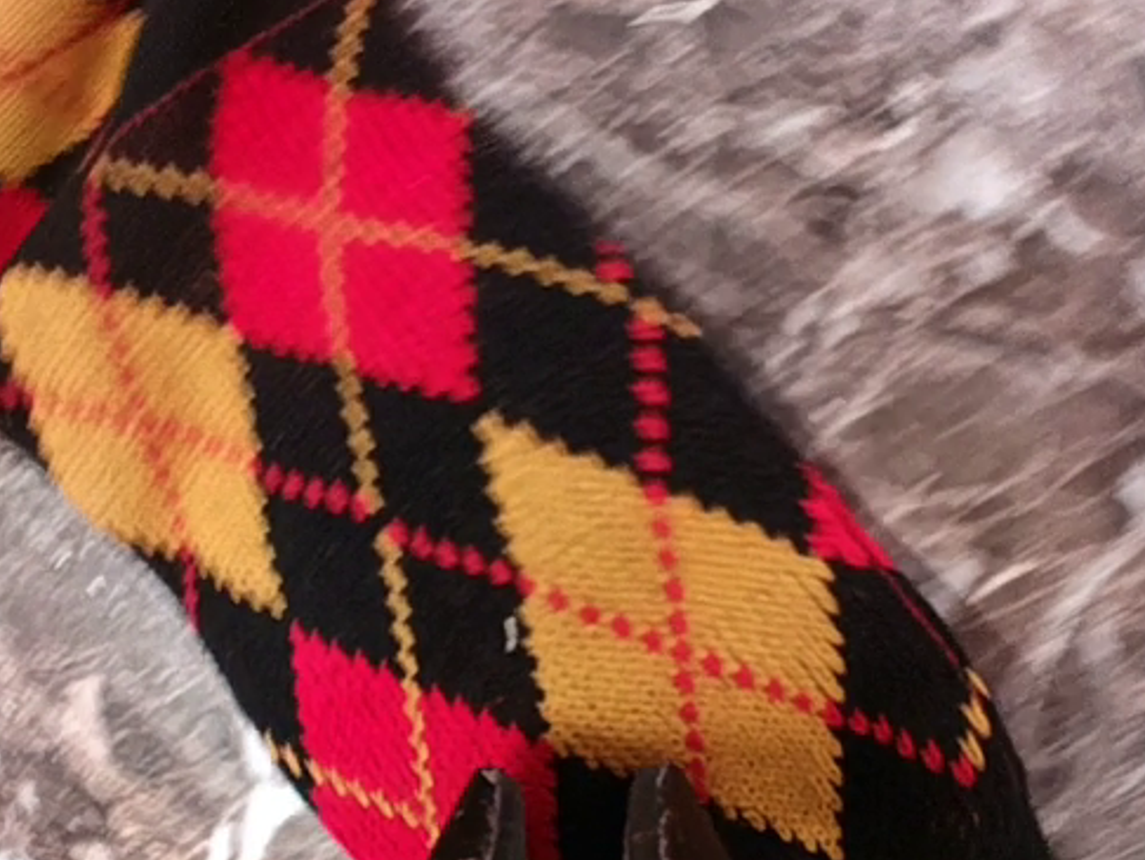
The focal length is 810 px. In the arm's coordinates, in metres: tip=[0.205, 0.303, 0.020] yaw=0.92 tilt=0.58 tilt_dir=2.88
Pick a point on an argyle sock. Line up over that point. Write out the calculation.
Argyle sock: pixel (458, 498)
Going straight down, the gripper lands at: (597, 783)
Error right in the image ≈ -0.017 m
Error up in the image ≈ 0.032 m
Image right, in the arm's axes = (cos(yaw), sin(yaw)) = (cos(0.92), sin(0.92)) = (0.606, 0.796)
Image up, in the arm's axes = (-sin(yaw), cos(yaw)) = (-0.796, 0.606)
Move = error right · image right + error up · image up = -0.017 · (0.606, 0.796) + 0.032 · (-0.796, 0.606) = (-0.036, 0.006) m
Target = tip + move = (0.205, 0.303) + (-0.036, 0.006) = (0.169, 0.309) m
Length of the move = √((-0.036)² + 0.006²) = 0.036 m
Lined up before moving (within 0.02 m)? 0.036 ≥ 0.02, so no
